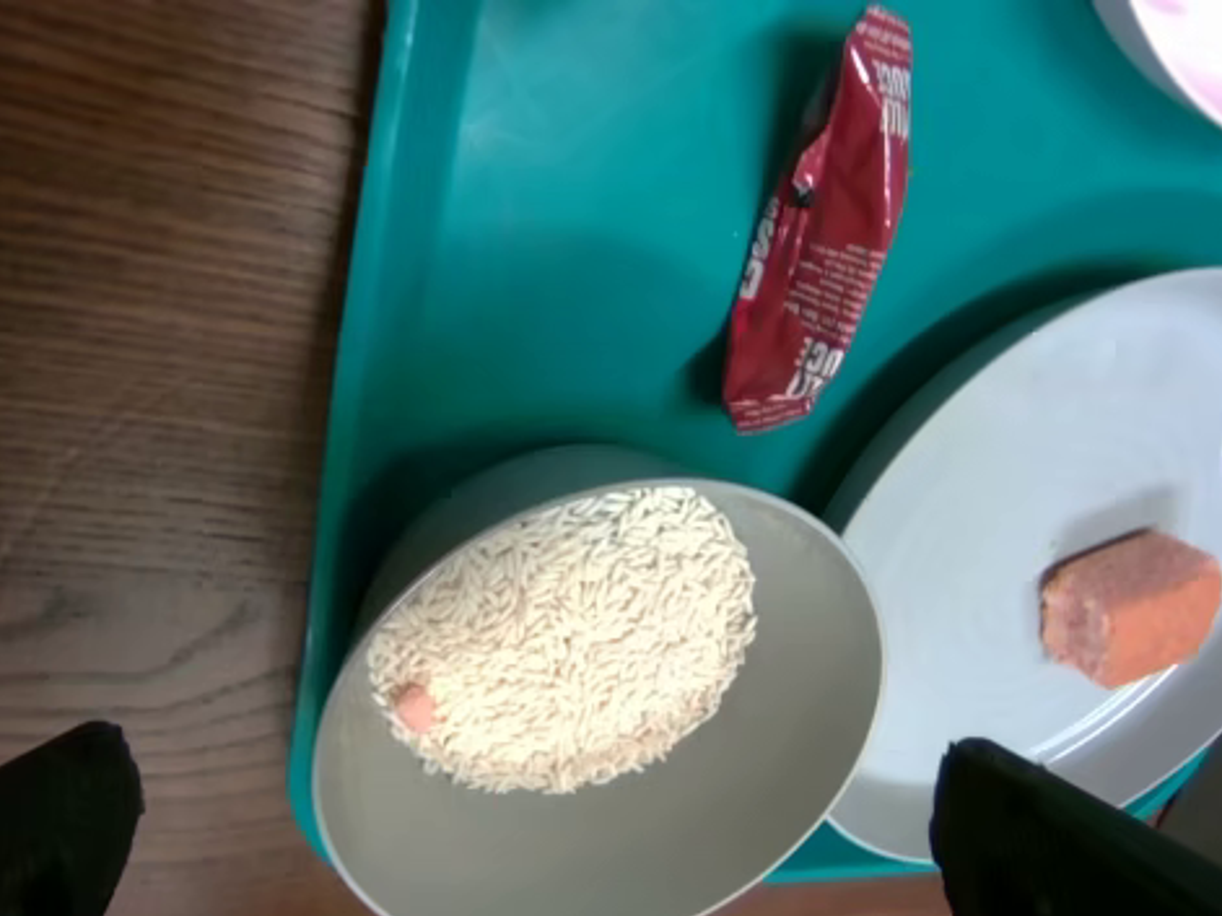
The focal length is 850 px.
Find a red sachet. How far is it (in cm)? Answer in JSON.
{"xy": [836, 198], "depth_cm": 16.4}
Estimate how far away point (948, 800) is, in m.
0.094
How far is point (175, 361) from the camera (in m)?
0.167
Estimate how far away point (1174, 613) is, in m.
0.234
